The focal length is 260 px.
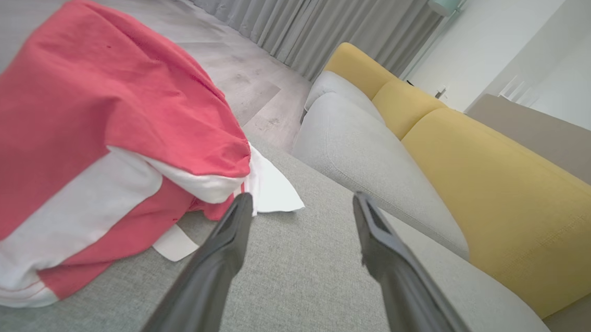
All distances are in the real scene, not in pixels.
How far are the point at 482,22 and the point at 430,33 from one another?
112.0 cm

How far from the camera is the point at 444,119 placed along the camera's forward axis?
4.546 ft

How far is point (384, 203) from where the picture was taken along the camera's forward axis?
0.667 metres

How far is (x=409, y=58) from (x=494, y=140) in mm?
2839

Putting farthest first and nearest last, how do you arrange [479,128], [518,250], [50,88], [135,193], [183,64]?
1. [479,128]
2. [518,250]
3. [183,64]
4. [135,193]
5. [50,88]

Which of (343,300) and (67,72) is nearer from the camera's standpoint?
(67,72)

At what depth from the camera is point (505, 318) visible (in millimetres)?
388

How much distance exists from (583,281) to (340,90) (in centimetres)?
152.5

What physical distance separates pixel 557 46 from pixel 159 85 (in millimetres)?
2306

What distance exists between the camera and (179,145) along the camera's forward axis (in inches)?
7.56

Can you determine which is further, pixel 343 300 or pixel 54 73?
pixel 343 300

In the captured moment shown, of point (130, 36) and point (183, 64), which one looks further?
point (183, 64)

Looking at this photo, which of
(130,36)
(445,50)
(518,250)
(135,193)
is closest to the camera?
(135,193)

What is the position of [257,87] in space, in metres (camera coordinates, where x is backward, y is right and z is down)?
(-2.010, -0.291, -0.608)

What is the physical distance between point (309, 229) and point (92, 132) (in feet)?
0.711

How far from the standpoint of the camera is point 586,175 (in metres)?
0.871

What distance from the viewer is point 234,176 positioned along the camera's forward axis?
20.9 centimetres

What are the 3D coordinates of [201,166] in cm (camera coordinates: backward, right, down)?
(-18.6, -6.8, 0.1)

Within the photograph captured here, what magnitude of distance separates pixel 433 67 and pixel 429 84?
0.861 ft

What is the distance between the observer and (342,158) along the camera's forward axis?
0.692 metres

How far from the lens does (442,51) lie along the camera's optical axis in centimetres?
265.9

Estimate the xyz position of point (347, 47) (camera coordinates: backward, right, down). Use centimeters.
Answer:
(-269.5, 54.0, -123.8)

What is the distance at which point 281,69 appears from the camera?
3.118m
